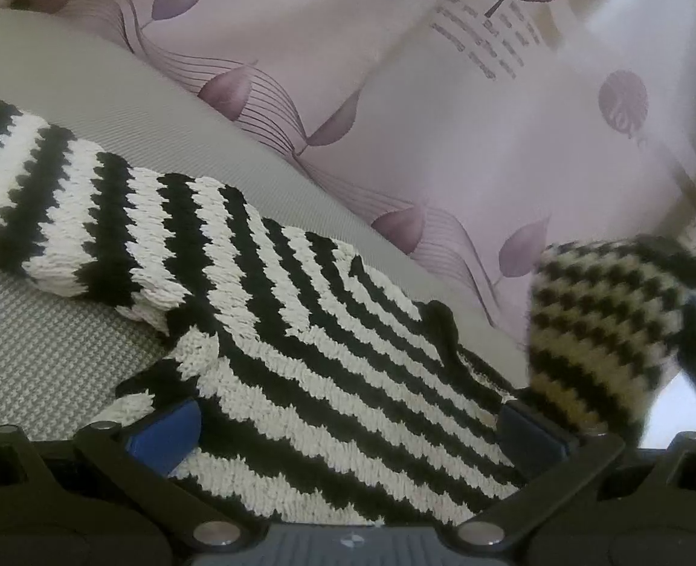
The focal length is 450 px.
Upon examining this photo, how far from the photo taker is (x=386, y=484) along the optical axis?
191 mm

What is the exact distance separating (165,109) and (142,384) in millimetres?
315

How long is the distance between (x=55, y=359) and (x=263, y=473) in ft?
0.28

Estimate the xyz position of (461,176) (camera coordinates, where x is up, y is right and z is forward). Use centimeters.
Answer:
(12.0, 12.8, 48.6)

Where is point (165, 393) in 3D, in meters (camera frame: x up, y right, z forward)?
(-0.039, -0.065, 0.146)

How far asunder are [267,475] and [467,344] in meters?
0.32

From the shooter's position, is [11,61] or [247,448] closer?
[247,448]

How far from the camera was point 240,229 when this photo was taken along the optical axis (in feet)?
0.87

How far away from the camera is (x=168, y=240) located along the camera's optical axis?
0.22 meters

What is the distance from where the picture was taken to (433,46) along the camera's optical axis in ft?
1.27

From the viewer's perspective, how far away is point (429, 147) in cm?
46.3

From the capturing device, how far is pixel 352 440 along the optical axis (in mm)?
201

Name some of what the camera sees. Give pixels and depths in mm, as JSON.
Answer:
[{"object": "pale pink curtain", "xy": [417, 91], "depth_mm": 423}]

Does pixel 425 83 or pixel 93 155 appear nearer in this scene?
pixel 93 155

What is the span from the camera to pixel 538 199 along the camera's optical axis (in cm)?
50.1

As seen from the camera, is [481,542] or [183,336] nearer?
[481,542]

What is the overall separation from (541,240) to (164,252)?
460mm

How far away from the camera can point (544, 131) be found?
458mm
